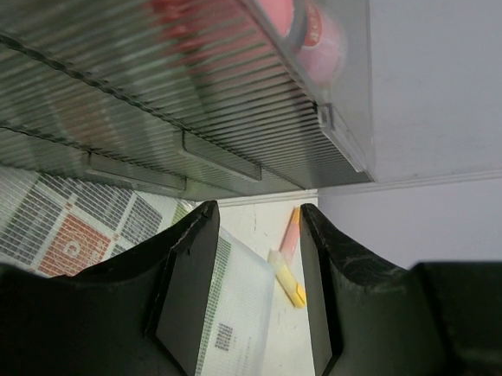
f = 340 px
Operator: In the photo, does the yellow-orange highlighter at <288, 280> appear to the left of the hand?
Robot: No.
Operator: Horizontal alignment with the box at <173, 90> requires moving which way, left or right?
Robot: Left.
